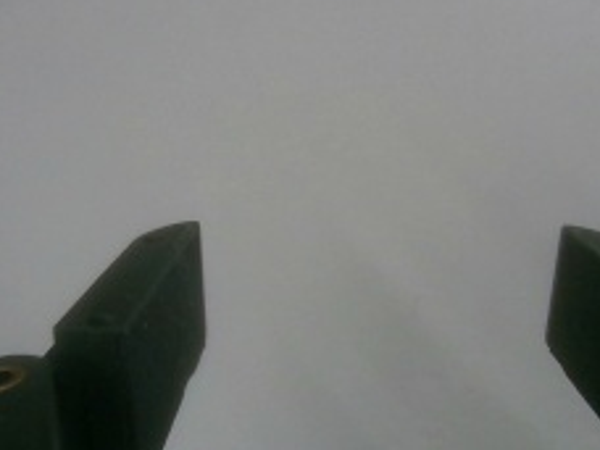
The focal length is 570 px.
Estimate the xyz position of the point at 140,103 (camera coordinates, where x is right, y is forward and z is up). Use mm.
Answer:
(-72, 261, 55)

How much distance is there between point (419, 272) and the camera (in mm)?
208

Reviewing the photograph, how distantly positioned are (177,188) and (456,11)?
0.163 metres

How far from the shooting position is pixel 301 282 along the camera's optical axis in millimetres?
209

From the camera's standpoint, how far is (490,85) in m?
0.254

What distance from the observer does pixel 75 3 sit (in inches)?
11.84

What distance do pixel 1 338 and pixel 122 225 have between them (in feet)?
0.190

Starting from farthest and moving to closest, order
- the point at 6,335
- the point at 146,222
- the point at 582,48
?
1. the point at 582,48
2. the point at 146,222
3. the point at 6,335

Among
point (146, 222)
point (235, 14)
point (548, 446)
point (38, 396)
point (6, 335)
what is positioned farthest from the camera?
point (235, 14)

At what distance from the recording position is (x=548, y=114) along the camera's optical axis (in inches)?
9.59

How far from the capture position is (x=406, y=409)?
183mm

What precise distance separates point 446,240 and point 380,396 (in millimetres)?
64

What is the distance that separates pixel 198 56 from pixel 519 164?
155mm

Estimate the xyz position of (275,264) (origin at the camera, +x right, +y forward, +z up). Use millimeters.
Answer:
(-9, 213, -15)

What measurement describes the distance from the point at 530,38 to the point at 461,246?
12.3cm

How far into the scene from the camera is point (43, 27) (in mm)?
293

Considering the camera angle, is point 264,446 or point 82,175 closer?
point 264,446

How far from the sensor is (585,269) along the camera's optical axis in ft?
0.286

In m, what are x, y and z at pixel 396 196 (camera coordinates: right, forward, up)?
(0.038, 0.226, 0.012)

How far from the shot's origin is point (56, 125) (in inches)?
10.17

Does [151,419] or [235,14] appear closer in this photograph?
[151,419]

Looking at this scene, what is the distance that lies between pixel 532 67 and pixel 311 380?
0.176 meters

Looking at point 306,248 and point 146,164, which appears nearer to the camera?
point 306,248
